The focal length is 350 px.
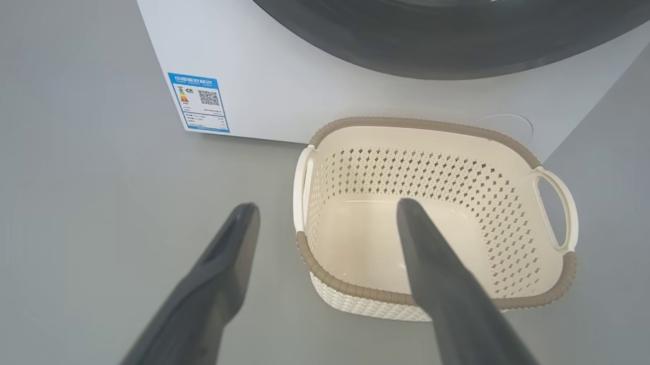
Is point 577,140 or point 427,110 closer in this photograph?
point 427,110

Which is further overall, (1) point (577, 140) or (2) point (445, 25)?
(1) point (577, 140)

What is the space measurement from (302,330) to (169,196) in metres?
0.258

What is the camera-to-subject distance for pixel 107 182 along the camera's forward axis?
501 mm

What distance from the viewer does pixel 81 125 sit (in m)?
0.556

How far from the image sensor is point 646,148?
60.1 centimetres

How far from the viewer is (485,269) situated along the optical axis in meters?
0.450

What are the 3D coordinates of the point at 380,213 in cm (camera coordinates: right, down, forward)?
(8.0, 4.5, 49.7)

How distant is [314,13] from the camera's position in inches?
12.50

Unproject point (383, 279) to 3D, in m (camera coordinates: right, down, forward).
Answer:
(0.074, 0.121, 0.439)

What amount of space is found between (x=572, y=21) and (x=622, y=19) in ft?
0.138

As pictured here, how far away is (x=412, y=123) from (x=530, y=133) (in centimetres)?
18.9

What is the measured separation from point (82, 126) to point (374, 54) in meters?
0.490

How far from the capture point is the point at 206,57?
0.413 metres

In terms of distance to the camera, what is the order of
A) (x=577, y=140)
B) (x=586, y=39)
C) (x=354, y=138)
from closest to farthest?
(x=586, y=39)
(x=354, y=138)
(x=577, y=140)

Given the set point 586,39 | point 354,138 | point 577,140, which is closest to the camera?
point 586,39

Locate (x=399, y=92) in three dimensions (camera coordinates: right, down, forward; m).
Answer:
(0.096, -0.114, 0.431)

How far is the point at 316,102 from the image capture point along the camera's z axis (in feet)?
1.505

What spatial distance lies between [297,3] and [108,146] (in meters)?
0.397

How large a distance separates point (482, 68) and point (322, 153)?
198 millimetres

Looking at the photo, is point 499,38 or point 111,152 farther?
point 111,152

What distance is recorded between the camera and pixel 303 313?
41.6cm

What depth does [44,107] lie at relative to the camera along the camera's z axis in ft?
1.873
